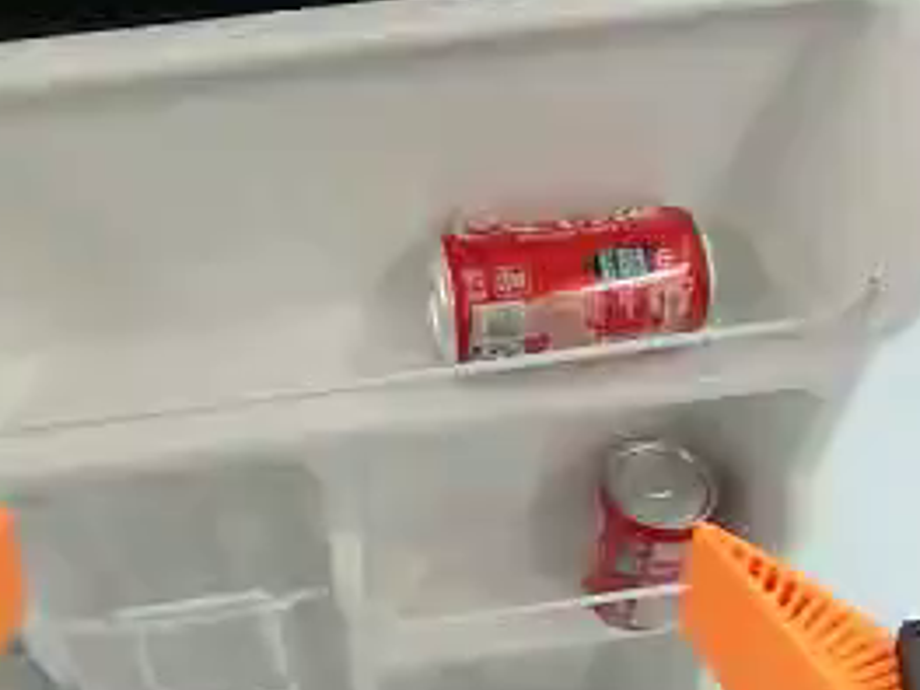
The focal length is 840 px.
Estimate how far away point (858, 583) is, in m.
0.922
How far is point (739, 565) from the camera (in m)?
0.163
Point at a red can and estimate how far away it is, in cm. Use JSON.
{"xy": [582, 281], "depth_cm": 31.0}
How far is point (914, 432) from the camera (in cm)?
106.8
